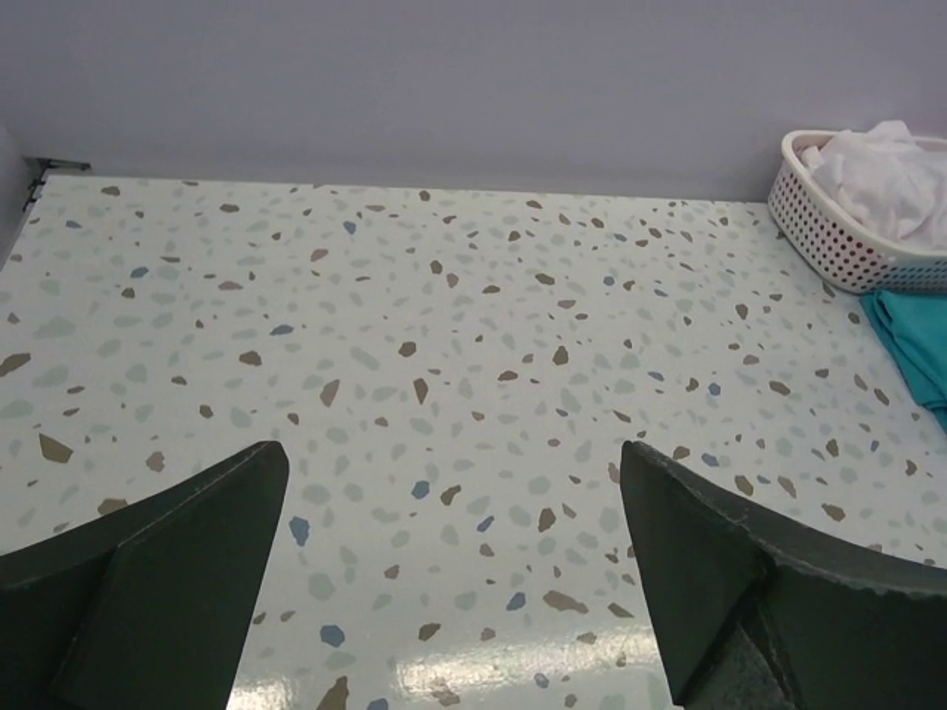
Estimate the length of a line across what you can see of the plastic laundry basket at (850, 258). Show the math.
True size ≈ 20.3 cm
Edge pixels: (783, 157), (907, 289)
Apparent size = sqrt((907 - 783)^2 + (289 - 157)^2) = 181 px
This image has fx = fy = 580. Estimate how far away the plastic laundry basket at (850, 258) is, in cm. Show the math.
Distance from the camera = focal length * true size / apparent size = 580 * 20.3 / 181 = 65.0 cm
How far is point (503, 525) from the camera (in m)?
0.419
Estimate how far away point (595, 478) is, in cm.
45.7
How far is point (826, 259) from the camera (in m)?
0.659
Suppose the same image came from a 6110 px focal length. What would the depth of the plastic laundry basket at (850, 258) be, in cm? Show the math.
Distance from the camera = focal length * true size / apparent size = 6110 * 20.3 / 181 = 685.3 cm
